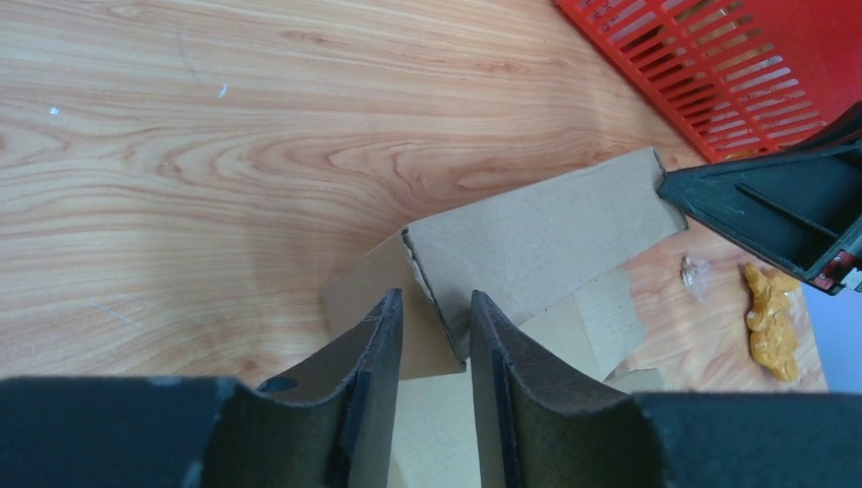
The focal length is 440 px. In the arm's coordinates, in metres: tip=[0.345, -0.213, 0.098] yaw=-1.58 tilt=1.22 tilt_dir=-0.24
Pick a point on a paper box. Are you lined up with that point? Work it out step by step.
Paper box: pixel (525, 244)
Spot straight below the gripper: (434, 299)
Error right in the picture: about 0.038 m
Error up in the picture: about 0.024 m
Picture right, in the arm's axes = (cos(yaw), sin(yaw)) = (cos(-1.58), sin(-1.58)) = (-0.009, -1.000)
Picture up, in the arm's axes = (-sin(yaw), cos(yaw)) = (1.000, -0.009)
Move = error right * picture right + error up * picture up = 0.038 * (-0.009, -1.000) + 0.024 * (1.000, -0.009) = (0.024, -0.038) m
New position = tip + move = (0.345, -0.213) + (0.024, -0.038) = (0.369, -0.251) m
Distance to move = sqrt(0.024^2 + (-0.038)^2) = 0.045 m
Lined up (within 0.02 m)? 0.045 >= 0.02, so no
